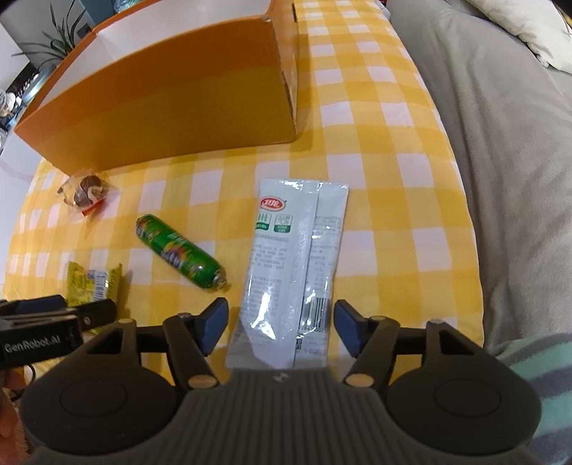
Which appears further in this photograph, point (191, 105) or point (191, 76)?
point (191, 105)

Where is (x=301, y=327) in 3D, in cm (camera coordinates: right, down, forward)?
(1.2, 5.2, 15.9)

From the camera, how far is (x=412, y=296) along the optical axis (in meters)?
0.158

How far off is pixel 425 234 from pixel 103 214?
0.290m

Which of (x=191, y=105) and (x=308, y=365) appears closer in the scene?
(x=308, y=365)

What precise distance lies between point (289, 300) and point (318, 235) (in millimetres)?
46

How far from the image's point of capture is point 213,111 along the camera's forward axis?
0.589 ft

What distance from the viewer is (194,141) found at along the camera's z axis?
213 mm

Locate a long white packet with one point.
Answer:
[291, 268]

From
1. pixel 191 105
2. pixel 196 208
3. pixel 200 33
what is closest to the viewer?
pixel 200 33

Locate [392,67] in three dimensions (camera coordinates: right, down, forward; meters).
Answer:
(0.120, -0.191, 0.231)

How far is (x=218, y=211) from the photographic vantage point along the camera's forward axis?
0.663 ft

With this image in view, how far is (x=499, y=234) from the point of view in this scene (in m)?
0.279

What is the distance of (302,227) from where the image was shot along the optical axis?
7.02 inches

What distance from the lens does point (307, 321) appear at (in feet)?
0.521

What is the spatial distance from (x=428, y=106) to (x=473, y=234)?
133 mm

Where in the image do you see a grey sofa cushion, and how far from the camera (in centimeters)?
(500, 161), 27.1 centimeters

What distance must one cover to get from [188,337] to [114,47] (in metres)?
0.447

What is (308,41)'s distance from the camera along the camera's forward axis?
0.894 feet
